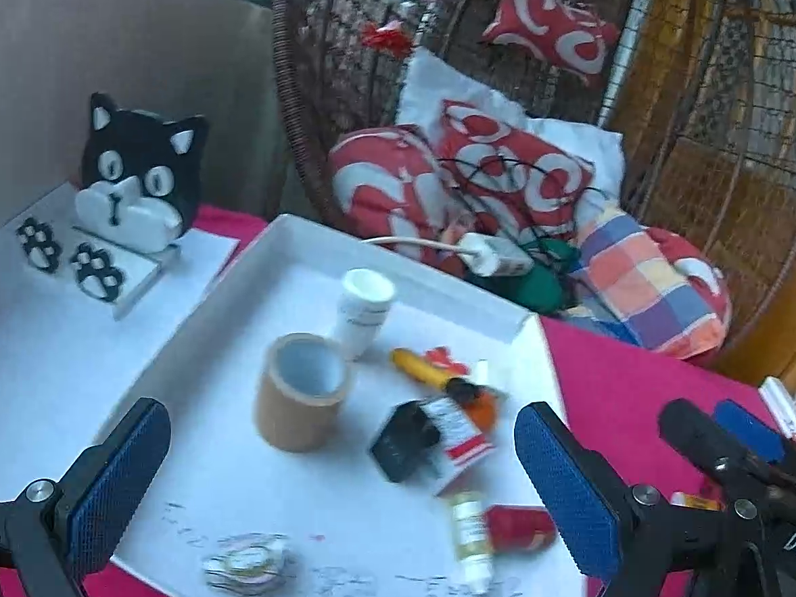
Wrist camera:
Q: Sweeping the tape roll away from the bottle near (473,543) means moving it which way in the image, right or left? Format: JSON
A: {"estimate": "left"}
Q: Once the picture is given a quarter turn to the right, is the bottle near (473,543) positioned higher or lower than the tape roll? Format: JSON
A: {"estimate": "lower"}
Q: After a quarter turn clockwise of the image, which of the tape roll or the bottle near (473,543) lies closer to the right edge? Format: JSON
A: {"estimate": "the tape roll"}
